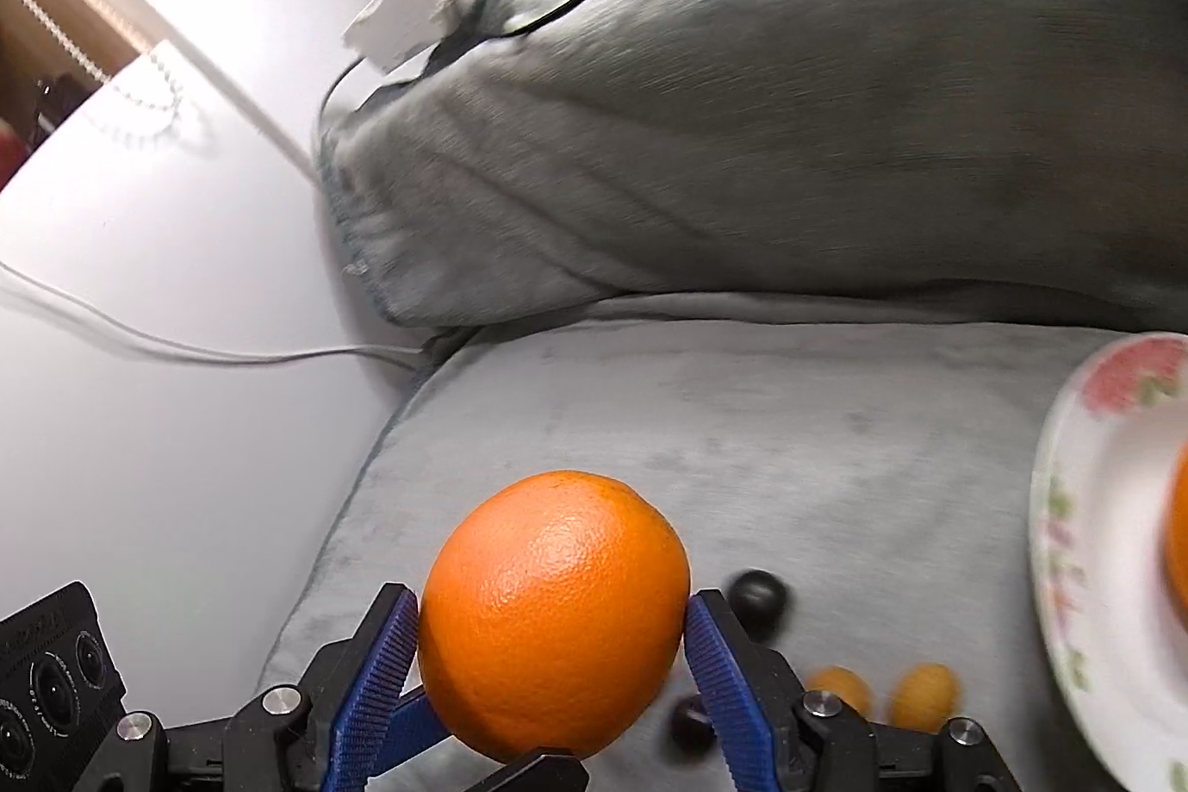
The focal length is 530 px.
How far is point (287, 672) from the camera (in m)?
0.34
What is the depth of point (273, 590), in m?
0.37
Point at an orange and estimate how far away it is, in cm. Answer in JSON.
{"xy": [553, 596], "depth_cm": 10.2}
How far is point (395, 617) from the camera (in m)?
0.10
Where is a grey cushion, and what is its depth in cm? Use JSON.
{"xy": [855, 460], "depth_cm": 20.2}
